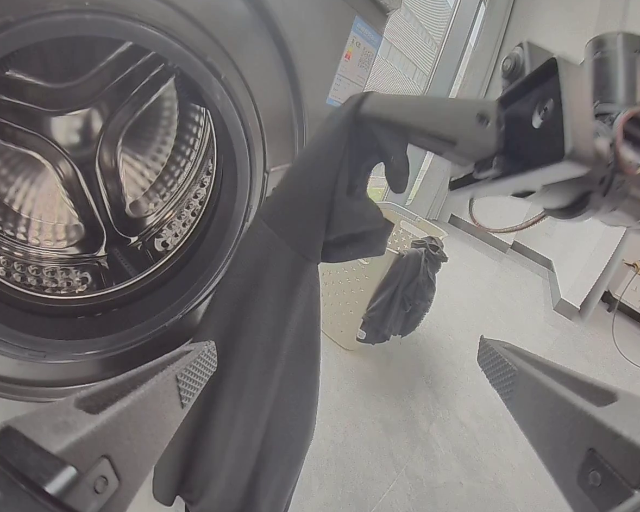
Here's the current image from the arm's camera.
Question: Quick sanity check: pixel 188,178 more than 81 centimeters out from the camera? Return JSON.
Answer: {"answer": false}

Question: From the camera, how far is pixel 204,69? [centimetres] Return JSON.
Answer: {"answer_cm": 19}

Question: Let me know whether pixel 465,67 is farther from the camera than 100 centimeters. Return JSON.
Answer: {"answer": true}

